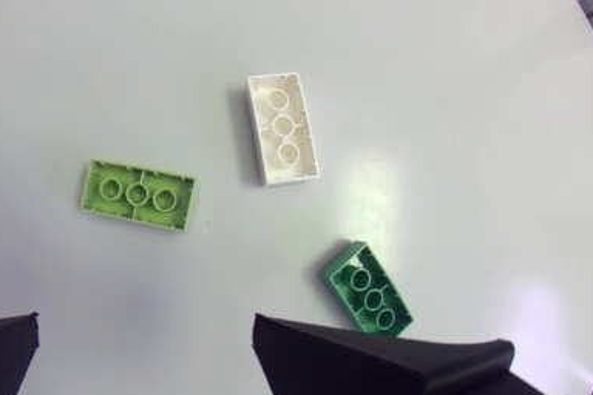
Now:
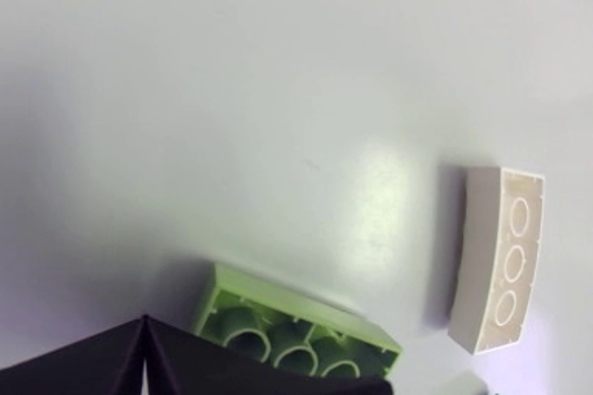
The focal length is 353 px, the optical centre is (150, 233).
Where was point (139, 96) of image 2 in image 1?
[69, 98]
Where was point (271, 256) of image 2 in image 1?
[134, 156]
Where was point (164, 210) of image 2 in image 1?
[83, 144]
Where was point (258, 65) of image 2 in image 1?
[119, 73]
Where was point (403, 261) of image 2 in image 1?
[213, 147]
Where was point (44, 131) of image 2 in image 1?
[30, 121]
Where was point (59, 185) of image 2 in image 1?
[38, 143]
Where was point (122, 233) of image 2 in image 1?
[66, 159]
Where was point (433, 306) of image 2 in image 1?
[246, 172]
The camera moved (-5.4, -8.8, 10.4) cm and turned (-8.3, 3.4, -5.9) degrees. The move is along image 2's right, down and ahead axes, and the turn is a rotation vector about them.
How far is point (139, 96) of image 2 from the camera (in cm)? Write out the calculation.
Same point in image 1: (69, 98)
Lens distortion: too large to triangulate
Depth ≈ 10.2 cm
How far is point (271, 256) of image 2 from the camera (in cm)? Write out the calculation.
Same point in image 1: (134, 156)
Lens distortion: small
Corrected for the turn = (134, 156) rotated by (8.3, -3.4, 5.9) degrees = (123, 98)
Parallax in y = 98 - 256 = -158 px
Pixels from centre = 98 - 233 = -135 px
Depth = (focal length * move down - pixels from centre * move ahead) / parallax = (353 * (-8.8) - (-135) * 10.4) / (-158) = (-3106.4 - (-1404)) / (-158) = -1702.4 / (-158) = 10.8 cm
